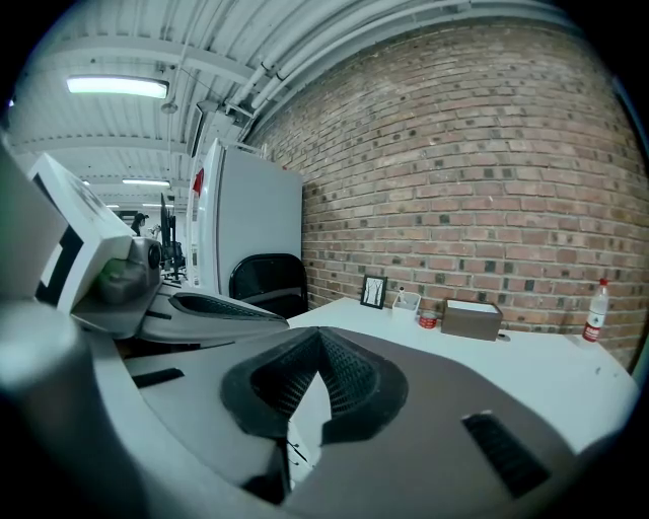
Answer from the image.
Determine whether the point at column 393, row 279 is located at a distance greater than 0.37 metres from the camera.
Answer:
Yes
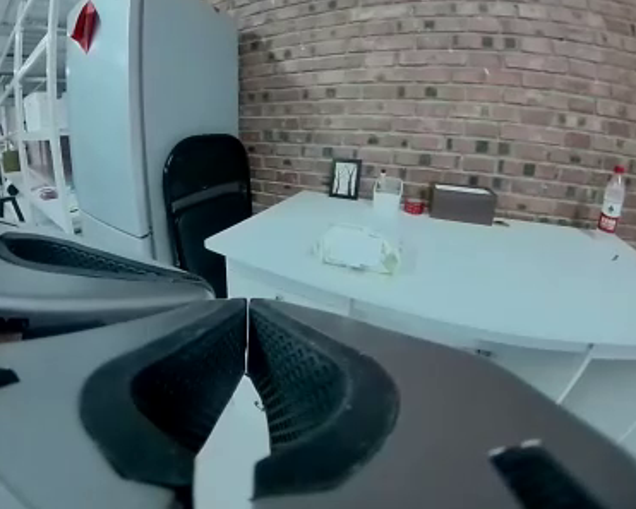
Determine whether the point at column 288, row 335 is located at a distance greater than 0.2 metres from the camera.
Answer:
No
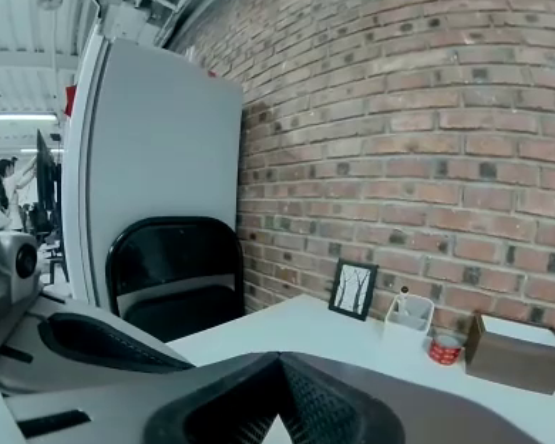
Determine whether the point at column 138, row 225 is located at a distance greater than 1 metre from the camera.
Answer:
No
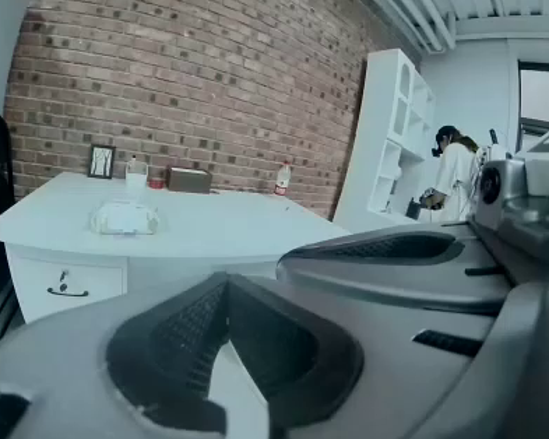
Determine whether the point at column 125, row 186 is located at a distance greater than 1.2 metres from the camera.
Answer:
No
